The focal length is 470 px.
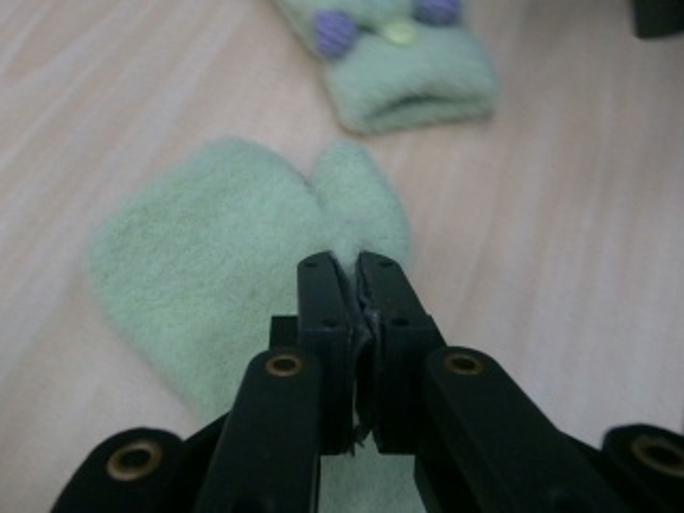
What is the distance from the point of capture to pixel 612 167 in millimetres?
176

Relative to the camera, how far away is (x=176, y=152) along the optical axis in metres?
0.161

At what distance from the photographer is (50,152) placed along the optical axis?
15.6 cm

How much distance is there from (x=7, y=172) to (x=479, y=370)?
0.166 metres

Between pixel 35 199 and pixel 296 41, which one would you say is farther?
pixel 296 41

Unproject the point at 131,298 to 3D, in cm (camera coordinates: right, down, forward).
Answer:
(-6.5, 1.3, 13.9)

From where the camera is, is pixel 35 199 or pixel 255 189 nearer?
pixel 255 189

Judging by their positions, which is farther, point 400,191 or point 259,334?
point 400,191

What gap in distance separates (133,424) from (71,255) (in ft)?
0.191

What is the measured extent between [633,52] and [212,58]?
16.8 centimetres

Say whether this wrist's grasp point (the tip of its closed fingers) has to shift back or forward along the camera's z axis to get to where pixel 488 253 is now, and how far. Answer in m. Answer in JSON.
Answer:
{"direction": "forward", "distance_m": 0.046}

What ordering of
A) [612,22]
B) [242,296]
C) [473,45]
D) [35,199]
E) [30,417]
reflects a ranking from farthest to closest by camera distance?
[612,22] → [473,45] → [35,199] → [30,417] → [242,296]

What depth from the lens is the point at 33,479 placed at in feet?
0.403

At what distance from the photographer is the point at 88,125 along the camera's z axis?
0.161 meters

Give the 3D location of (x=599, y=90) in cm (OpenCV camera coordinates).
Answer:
(10.0, -6.4, 18.7)

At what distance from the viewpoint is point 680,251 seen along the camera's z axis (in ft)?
0.548

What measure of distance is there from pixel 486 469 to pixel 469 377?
0.052ft

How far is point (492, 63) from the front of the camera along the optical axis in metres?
0.187

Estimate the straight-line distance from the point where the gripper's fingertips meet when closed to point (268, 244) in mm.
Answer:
22

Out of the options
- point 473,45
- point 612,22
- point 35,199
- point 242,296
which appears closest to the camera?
point 242,296

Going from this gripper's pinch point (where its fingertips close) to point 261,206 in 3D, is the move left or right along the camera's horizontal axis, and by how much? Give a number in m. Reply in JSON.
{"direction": "left", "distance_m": 0.021}

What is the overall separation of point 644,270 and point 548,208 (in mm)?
37

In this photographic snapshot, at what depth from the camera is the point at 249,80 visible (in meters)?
0.174

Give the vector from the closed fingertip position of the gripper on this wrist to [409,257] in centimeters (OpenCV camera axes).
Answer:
(2.1, -0.7, 4.2)

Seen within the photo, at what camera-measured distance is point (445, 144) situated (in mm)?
173

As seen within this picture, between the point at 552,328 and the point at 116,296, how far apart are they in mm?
138

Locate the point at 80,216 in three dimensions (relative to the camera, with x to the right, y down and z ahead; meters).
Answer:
(-0.088, -0.013, 0.149)
